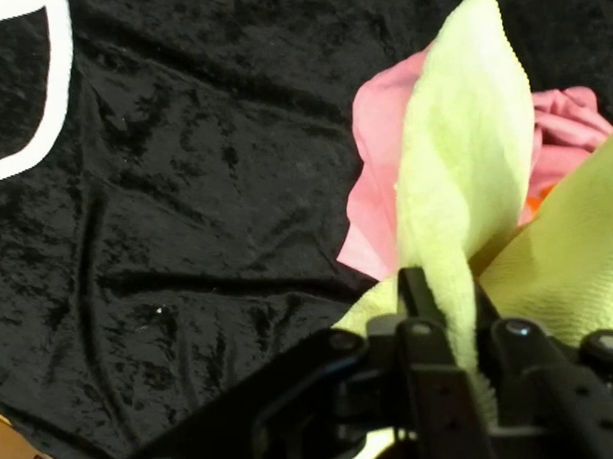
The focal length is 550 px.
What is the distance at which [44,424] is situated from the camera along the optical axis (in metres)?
0.59

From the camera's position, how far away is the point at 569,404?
9.2cm

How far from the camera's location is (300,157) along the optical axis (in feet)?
1.32

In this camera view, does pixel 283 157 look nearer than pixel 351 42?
No

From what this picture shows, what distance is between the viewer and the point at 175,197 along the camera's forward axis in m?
0.44

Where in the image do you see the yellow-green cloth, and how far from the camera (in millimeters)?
(470,151), 168 millimeters

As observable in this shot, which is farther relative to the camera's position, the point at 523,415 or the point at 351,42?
the point at 351,42

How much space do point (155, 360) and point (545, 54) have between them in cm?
41.3

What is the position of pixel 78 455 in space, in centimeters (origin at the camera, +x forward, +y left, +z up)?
(59.2, 23.7, -23.7)

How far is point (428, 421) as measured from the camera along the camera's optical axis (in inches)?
3.45

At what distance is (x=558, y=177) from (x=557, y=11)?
10.2 centimetres

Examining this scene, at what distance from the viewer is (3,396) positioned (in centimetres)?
57.6

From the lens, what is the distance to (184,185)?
0.43 m

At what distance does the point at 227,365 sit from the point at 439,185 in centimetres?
38.8

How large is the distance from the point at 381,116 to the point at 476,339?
20.1 cm

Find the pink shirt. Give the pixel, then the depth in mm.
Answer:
(381, 148), 322 mm

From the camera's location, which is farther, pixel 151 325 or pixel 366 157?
pixel 151 325

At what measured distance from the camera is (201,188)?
43.0 cm

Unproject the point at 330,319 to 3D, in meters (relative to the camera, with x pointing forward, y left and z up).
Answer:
(0.458, -0.020, -0.074)
